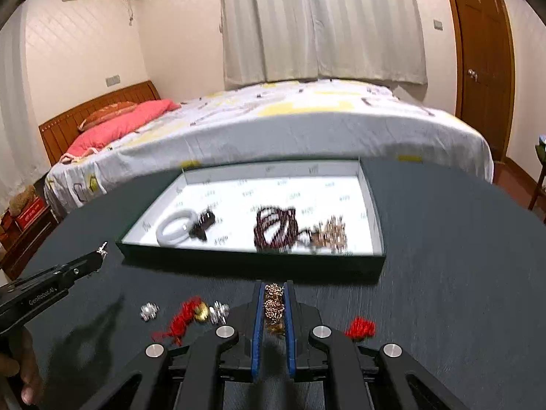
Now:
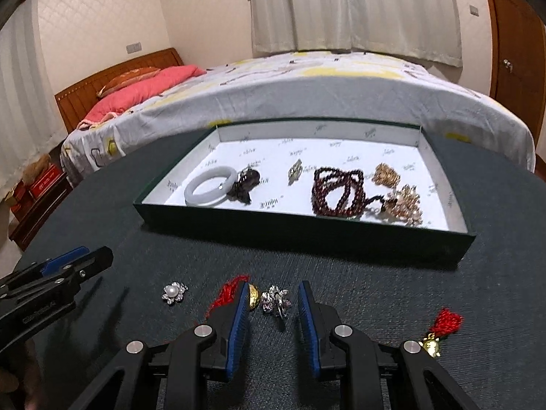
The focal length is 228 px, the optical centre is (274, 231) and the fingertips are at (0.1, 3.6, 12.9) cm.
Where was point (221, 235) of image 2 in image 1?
[184, 267]
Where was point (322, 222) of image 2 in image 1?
[260, 254]
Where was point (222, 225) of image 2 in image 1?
[184, 259]
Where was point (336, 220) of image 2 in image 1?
[270, 252]
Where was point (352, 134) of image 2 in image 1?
[297, 172]
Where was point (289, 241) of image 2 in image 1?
[233, 270]
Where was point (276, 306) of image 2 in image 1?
[220, 318]
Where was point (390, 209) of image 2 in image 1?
[316, 238]
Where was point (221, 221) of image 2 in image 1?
[183, 257]
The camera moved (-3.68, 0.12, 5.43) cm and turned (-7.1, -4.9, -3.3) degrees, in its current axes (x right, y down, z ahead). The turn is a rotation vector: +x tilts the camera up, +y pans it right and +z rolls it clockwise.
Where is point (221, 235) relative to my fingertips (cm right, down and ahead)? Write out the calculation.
Same point in image 1: (184, 267)
Lens distortion: too large to triangulate
Depth by eye ~ 20.8 cm
Right of the camera = (x - centre x) * depth / focal length = (221 - 274) * 20.8 / 228 = -4.8 cm
Down from the camera = (y - centre y) * depth / focal length = (235 - 231) * 20.8 / 228 = 0.4 cm
Offset = (right, down, depth) - fingertips = (-4.8, 0.4, 20.8) - (0.1, 3.6, 12.9) = (-4.9, -3.2, 7.9) cm
Between the fingers? no
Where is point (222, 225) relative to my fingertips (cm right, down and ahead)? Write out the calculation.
Same point in image 1: (184, 259)
Lens distortion: too large to triangulate
Depth by eye ~ 19.5 cm
Right of the camera = (x - centre x) * depth / focal length = (222 - 274) * 19.5 / 228 = -4.4 cm
Down from the camera = (y - centre y) * depth / focal length = (225 - 231) * 19.5 / 228 = -0.5 cm
Offset = (right, down, depth) - fingertips = (-4.4, -0.5, 19.5) - (0.1, 3.6, 12.9) = (-4.5, -4.1, 6.6) cm
Between the fingers? no
